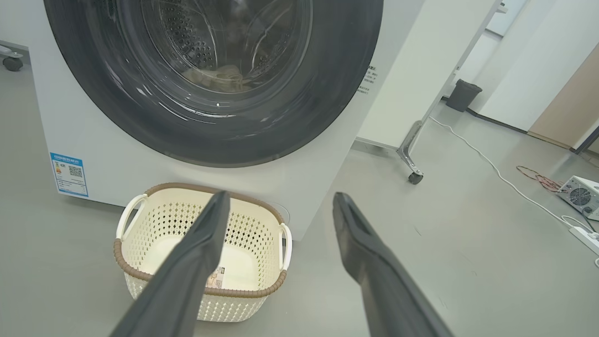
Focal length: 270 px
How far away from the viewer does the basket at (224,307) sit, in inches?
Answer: 16.9
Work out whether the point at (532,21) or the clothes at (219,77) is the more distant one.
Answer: point at (532,21)
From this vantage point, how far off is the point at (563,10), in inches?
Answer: 116.3
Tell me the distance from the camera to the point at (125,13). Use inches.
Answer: 15.0
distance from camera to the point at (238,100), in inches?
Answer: 19.2
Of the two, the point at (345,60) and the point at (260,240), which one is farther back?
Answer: point at (260,240)
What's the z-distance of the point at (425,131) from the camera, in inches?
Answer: 81.6
